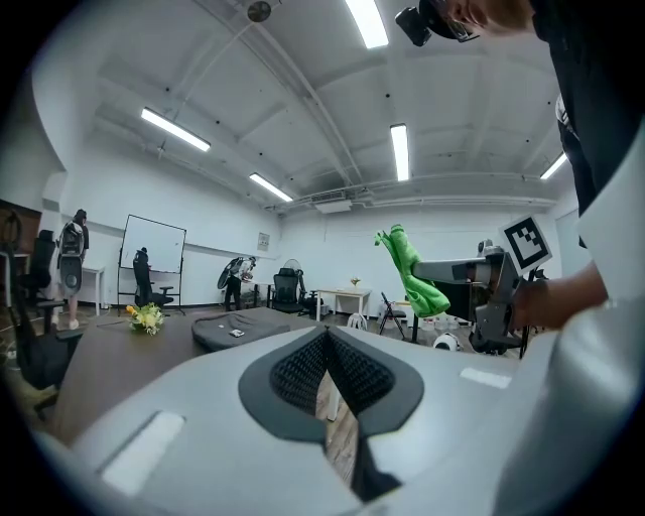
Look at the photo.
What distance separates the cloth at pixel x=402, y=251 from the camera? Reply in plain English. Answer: As far as I can tell, the cloth at pixel x=402, y=251 is 0.21 meters from the camera.
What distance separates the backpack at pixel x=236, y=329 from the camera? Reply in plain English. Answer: As far as I can tell, the backpack at pixel x=236, y=329 is 0.60 meters from the camera.
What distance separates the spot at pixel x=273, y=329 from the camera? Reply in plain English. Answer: As far as I can tell, the spot at pixel x=273, y=329 is 0.63 meters from the camera.
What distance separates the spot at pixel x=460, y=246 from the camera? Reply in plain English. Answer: As far as I can tell, the spot at pixel x=460, y=246 is 2.72 meters from the camera.
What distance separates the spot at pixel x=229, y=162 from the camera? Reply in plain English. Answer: As far as I can tell, the spot at pixel x=229, y=162 is 2.62 meters from the camera.
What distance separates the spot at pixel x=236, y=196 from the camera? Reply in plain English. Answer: As far as I can tell, the spot at pixel x=236, y=196 is 3.55 meters from the camera.
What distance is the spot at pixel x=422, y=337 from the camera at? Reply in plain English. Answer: The picture puts the spot at pixel x=422, y=337 at a depth of 2.11 meters.
